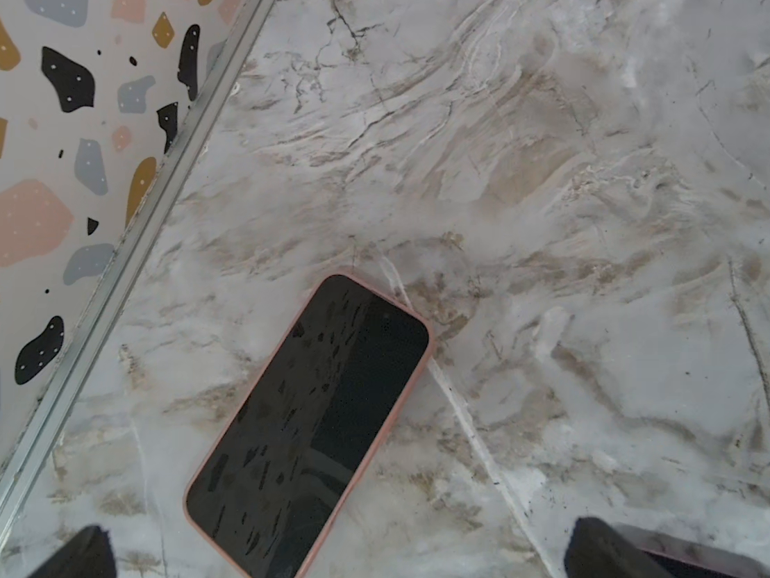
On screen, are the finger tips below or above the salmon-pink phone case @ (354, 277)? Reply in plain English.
The finger tips appear below the salmon-pink phone case @ (354, 277) in the picture.
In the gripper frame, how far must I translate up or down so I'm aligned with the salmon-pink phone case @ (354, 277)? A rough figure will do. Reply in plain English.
For the arm to point straight at the salmon-pink phone case @ (354, 277), its up/down shift in gripper coordinates is 1 in down.
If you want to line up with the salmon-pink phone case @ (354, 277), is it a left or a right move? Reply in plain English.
To reach the salmon-pink phone case @ (354, 277), the hand has to go right.
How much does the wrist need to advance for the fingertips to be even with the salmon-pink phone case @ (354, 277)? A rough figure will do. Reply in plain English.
In the gripper's forward direction, the gap from the tips to the salmon-pink phone case @ (354, 277) measures 7 in.
